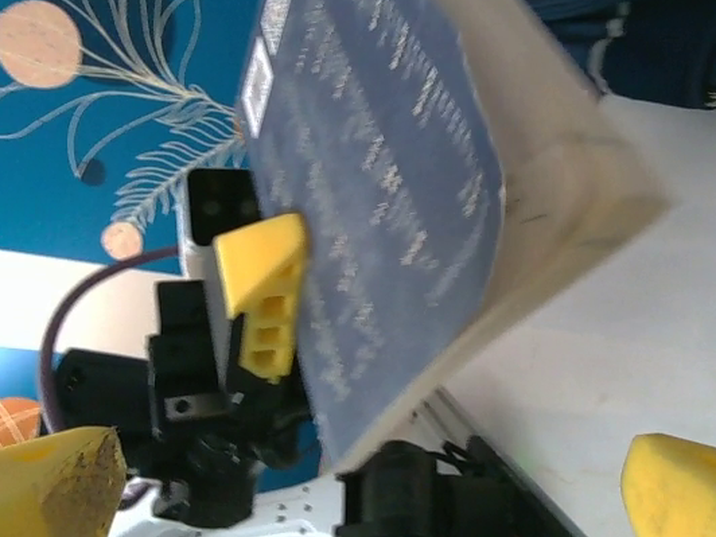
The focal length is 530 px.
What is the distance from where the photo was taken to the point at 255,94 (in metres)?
0.233

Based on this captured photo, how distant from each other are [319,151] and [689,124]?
28.0cm

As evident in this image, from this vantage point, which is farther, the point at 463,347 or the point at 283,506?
the point at 283,506

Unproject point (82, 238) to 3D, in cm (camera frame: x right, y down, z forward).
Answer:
(-35.3, -3.8, 68.1)

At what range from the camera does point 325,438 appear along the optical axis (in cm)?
17.0

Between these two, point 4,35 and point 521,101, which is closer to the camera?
point 521,101

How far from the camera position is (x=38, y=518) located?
7.3cm

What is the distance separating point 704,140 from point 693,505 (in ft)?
1.022

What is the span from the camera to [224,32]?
677 mm

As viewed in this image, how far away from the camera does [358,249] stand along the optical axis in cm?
14.5

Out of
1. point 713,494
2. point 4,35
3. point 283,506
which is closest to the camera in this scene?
point 713,494

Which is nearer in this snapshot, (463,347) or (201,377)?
(463,347)

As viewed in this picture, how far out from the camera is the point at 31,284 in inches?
26.70

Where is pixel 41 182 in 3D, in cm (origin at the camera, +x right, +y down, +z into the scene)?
(-39.8, -10.8, 66.6)

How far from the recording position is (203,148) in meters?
0.689

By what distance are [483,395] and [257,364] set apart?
41.8 centimetres

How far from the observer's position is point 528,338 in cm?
49.1

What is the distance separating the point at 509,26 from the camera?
10.8cm

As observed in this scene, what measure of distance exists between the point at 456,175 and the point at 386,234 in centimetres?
3.1

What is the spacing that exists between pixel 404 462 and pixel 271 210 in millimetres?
289

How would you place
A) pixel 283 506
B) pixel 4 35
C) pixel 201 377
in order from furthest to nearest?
pixel 4 35 > pixel 283 506 > pixel 201 377

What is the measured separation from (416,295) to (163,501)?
0.289 m

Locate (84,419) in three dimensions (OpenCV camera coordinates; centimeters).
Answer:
(-13.7, 7.6, 26.6)
